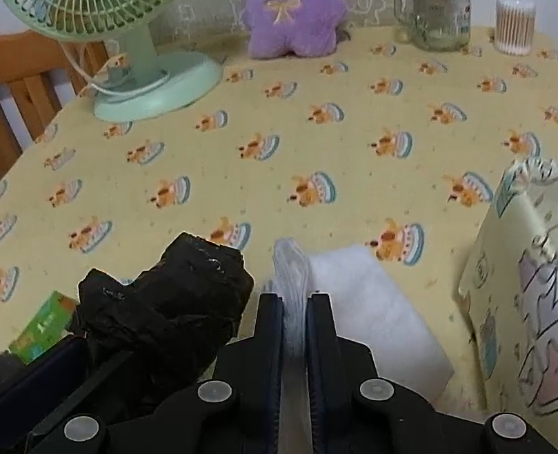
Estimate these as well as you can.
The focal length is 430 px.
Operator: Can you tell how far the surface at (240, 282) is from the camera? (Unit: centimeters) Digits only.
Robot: 17.6
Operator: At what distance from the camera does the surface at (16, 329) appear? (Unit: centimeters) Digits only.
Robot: 25.4
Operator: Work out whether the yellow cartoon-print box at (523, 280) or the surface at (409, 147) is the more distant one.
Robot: surface at (409, 147)
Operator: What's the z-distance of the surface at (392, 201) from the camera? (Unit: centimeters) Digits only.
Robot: 29.3
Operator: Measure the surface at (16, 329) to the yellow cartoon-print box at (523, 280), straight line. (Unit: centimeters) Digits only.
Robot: 30.2
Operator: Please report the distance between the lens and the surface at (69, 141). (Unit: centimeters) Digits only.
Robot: 44.8
